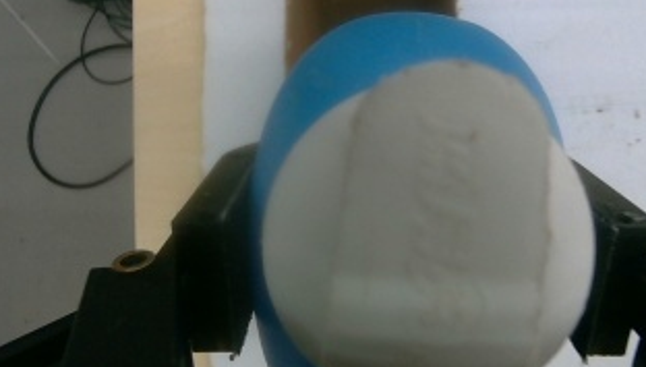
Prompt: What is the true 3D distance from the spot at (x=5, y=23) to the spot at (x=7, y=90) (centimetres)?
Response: 18.0 centimetres.

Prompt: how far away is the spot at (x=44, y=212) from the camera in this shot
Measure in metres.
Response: 1.190 metres.

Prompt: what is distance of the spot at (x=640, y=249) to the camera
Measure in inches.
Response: 2.9 inches.

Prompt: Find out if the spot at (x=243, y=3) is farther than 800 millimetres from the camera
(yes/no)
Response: No.

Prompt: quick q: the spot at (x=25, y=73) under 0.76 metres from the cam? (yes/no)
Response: No.

